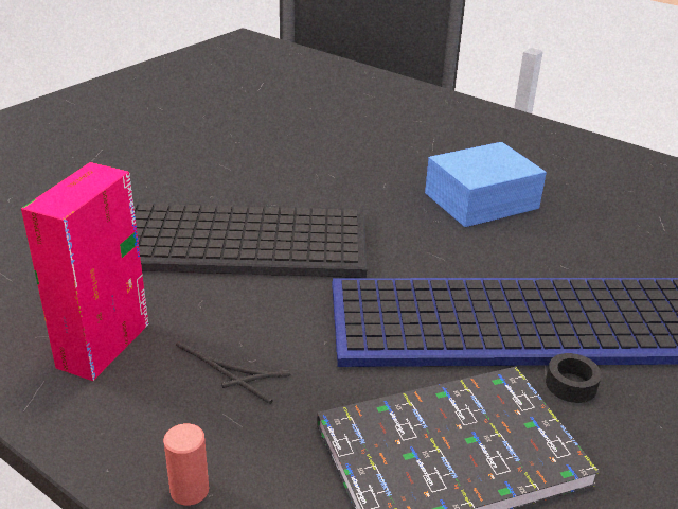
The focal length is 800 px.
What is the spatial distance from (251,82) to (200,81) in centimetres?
8.5

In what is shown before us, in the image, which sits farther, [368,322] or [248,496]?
[368,322]

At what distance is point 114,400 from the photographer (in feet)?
2.354

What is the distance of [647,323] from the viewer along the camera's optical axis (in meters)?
0.807

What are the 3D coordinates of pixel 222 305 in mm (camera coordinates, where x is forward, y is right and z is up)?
(837, -121, -54)

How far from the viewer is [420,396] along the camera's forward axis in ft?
2.332

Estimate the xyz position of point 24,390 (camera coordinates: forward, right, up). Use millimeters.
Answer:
(724, -283, -123)

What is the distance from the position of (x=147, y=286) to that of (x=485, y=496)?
16.82 inches

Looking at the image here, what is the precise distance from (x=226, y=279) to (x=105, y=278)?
18.2 cm

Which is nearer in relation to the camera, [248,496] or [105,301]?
[248,496]

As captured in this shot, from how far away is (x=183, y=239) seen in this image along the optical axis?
2.986ft

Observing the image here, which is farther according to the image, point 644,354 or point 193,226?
point 193,226

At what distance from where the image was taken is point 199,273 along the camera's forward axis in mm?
885

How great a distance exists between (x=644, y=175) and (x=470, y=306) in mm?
442

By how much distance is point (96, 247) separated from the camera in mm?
692

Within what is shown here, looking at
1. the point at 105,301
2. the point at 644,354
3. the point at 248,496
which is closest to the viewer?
the point at 248,496

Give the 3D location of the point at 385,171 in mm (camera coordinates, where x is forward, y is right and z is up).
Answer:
(1100, 63, 114)

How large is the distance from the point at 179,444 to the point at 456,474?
0.715ft

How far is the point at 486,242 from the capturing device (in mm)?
956

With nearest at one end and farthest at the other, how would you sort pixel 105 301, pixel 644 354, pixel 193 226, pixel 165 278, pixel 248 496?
pixel 248 496
pixel 105 301
pixel 644 354
pixel 165 278
pixel 193 226

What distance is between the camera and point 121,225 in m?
0.719

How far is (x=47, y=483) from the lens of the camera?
0.647 metres

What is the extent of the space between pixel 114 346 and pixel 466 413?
33.2cm
